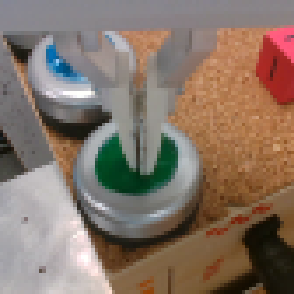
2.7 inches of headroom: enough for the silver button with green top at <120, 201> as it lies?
yes
